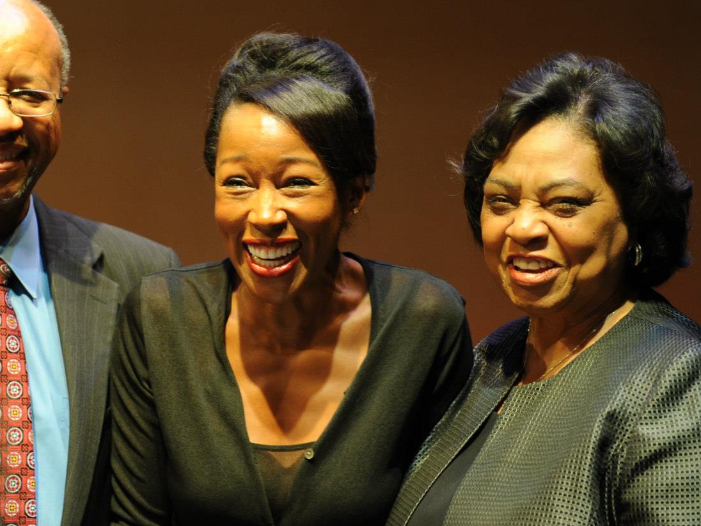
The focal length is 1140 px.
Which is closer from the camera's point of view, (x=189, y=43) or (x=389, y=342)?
(x=389, y=342)

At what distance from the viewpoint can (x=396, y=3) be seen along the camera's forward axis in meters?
3.99

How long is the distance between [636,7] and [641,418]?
8.55ft

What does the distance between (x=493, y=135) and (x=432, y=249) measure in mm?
2178

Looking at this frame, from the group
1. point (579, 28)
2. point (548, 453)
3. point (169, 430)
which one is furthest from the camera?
point (579, 28)

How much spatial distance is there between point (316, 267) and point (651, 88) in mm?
653

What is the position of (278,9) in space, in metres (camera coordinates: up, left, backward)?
(0.90, 0.25, -4.02)

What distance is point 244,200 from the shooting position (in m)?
2.01

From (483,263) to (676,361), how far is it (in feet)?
7.73

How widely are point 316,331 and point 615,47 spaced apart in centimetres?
222

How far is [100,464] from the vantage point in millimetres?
2191

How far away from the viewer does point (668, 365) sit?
5.53 feet

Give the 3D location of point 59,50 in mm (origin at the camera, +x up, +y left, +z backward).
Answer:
(438, 599, -2315)

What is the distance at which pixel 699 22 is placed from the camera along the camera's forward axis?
3.96 meters

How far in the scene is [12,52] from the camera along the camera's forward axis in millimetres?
2187

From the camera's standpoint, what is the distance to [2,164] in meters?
2.17

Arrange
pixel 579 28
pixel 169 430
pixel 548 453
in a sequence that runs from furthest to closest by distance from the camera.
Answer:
pixel 579 28 → pixel 169 430 → pixel 548 453

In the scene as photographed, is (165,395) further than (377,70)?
No

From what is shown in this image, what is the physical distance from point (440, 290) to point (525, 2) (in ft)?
6.64

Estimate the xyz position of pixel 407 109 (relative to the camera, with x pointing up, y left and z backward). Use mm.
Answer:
(537, -200, -4015)

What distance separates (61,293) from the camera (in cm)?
228

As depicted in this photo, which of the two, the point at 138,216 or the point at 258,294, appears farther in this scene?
the point at 138,216

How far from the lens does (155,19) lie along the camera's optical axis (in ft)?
13.2
